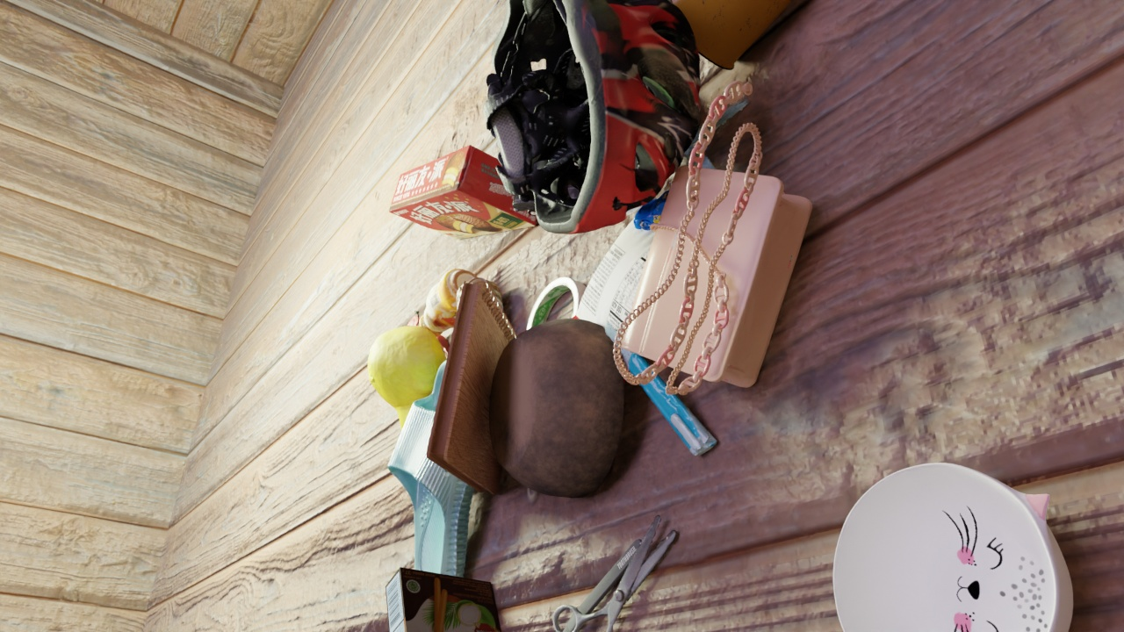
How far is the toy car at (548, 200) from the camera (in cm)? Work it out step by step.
Endpoints: (510, 192), (581, 186)
True size ≈ 7.9 cm
Size in the image = √((581 − 510)² + (192 − 186)²) = 71 px
Focal length ≈ 810 px
Depth = focal length × true size ÷ size in the image = 810 × 7.9 ÷ 71 = 90.1 cm
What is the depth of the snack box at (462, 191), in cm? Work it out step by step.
Endpoints: (390, 207), (535, 224)
True size ≈ 19.0 cm
Size in the image = √((535 − 390)² + (224 − 207)²) = 146 px
Depth = focal length × true size ÷ size in the image = 810 × 19.0 ÷ 146 = 105.4 cm
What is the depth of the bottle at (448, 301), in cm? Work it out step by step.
Endpoints: (459, 268), (432, 331)
True size ≈ 8.9 cm
Size in the image = √((459 − 432)² + (331 − 268)²) = 69 px
Depth = focal length × true size ÷ size in the image = 810 × 8.9 ÷ 69 = 104.5 cm
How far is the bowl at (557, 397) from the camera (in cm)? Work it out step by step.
Endpoints: (557, 319), (557, 496)
True size ≈ 15.9 cm
Size in the image = 496 − 319 = 177 px
Depth = focal length × true size ÷ size in the image = 810 × 15.9 ÷ 177 = 72.8 cm
